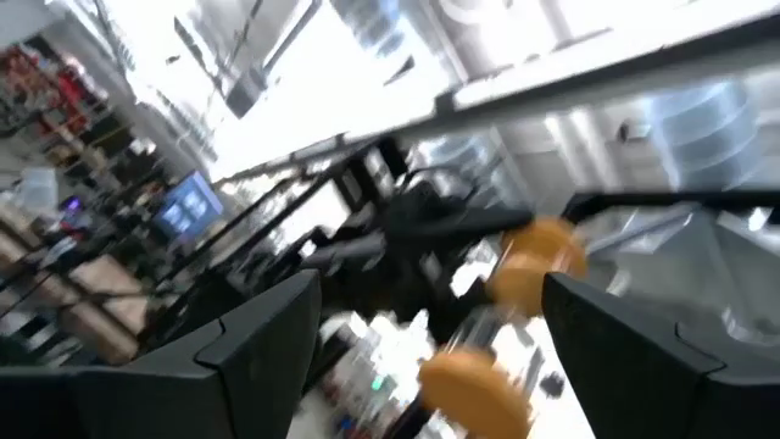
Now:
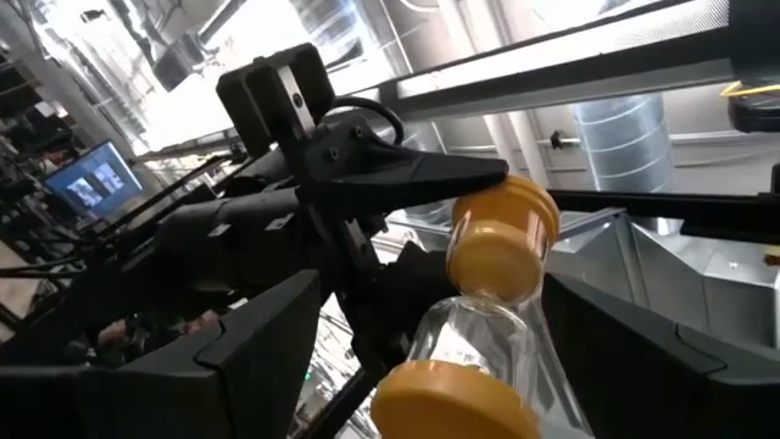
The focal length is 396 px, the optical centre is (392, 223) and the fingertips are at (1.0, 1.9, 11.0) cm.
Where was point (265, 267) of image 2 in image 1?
[367, 296]
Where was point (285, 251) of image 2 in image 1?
[378, 284]
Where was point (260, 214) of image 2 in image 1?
[358, 258]
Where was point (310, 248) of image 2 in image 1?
[397, 280]
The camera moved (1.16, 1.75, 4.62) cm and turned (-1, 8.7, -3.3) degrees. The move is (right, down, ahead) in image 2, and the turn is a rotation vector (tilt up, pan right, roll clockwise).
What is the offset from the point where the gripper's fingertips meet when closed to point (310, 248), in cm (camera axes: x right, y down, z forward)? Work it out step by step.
Same point in image 1: (397, 280)
Lens distortion: small
Without the rotation = (397, 280) rotated by (1, -8.7, 3.3) degrees = (333, 272)
Disparity in y = 272 - 248 = 24 px
Pixels from centre = 272 - 223 = 49 px
Depth = (focal length * move down - pixels from centre * move ahead) / disparity = (396 * 1.75 - 49 * 4.62) / 24 = (693 - 226.38) / 24 = 466.62 / 24 = 19.4 cm
Right of the camera = (x - centre x) * depth / focal length = (310 - 392) * 19.4 / 396 = -4.0 cm
Down from the camera = (y - centre y) * depth / focal length = (248 - 223) * 19.4 / 396 = 1.2 cm
From the fingertips = (right, down, depth) - fingertips = (-4.0, 1.2, 19.4) - (1.0, 1.9, 11.0) = (-5.0, -0.7, 8.4) cm
If I closed now, would that point be between the fingertips? no
